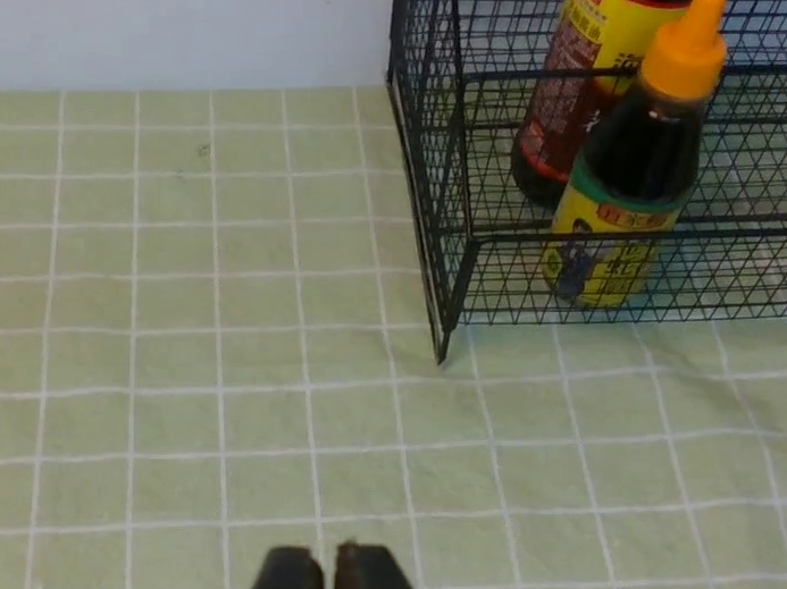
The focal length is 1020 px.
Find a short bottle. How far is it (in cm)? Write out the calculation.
Location: (634, 171)
Opposite edges: (601, 121), (697, 170)
Apparent size = sqrt((697 - 601)^2 + (170 - 121)^2) = 108 px
Physical size: about 4.9 cm
Depth = focal length * physical size / apparent size = 1020 * 4.9 / 108 = 46.3 cm
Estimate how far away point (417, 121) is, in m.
0.61
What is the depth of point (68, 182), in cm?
63.3
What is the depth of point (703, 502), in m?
0.53
